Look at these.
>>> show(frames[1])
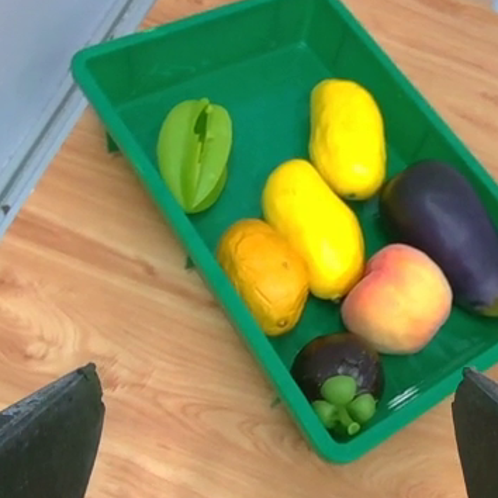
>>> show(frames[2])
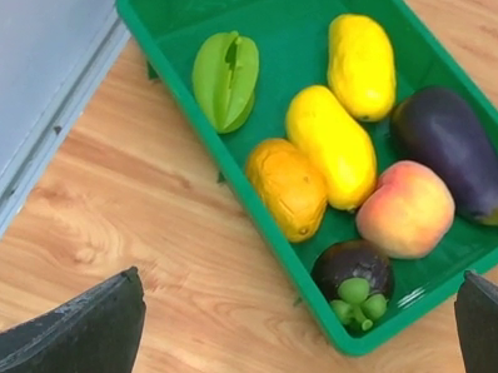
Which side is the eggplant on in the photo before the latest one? right
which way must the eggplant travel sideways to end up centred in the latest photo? left
